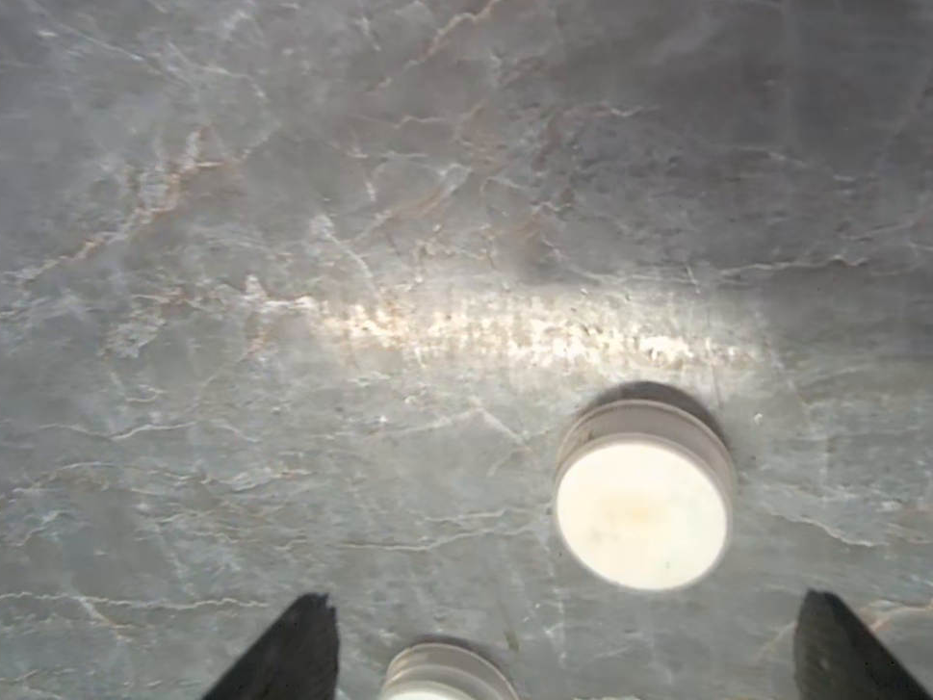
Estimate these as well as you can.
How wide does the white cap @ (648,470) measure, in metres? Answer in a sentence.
The white cap @ (648,470) is approximately 0.037 m in width.
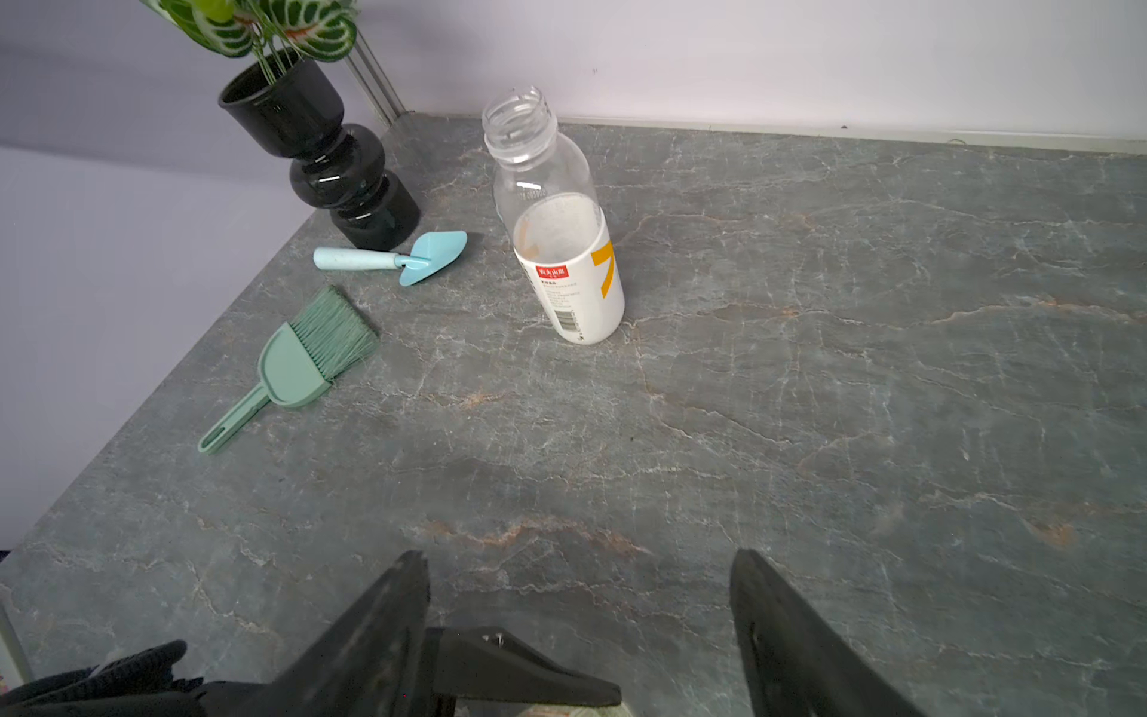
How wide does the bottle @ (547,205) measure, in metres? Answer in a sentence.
The bottle @ (547,205) is approximately 0.059 m in width.
